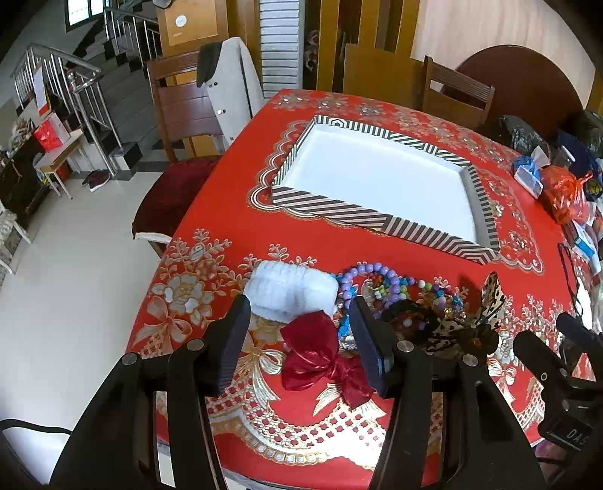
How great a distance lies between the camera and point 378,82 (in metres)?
0.803

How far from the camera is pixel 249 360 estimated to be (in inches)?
7.83

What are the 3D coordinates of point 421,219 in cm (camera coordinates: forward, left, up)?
(29.7, -17.6, 3.8)

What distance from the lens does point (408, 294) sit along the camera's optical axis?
22.2 cm

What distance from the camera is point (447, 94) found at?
0.830 m

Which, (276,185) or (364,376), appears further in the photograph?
(276,185)

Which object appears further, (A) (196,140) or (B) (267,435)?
(A) (196,140)

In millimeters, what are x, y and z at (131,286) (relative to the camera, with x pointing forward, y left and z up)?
(989, 887, -211)

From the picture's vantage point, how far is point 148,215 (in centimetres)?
70.2

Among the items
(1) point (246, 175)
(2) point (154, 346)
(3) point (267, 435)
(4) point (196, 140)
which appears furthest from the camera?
(4) point (196, 140)

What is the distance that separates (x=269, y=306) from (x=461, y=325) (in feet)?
0.666

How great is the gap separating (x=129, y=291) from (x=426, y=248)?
1.287 meters

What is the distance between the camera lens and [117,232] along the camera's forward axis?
1.193 meters

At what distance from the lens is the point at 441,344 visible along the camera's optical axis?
18.7 cm

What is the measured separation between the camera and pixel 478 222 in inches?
11.55

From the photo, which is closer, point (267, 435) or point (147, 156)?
point (267, 435)

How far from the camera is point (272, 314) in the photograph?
0.199 meters

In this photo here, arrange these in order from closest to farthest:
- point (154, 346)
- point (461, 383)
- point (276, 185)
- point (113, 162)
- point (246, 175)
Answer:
point (461, 383) → point (154, 346) → point (276, 185) → point (246, 175) → point (113, 162)

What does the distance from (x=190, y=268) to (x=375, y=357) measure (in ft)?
0.769

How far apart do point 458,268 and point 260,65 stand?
3.839 ft

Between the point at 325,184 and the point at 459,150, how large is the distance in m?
0.402

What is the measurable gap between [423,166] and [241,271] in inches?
14.35

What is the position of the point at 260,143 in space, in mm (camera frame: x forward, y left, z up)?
(394, 70, 189)
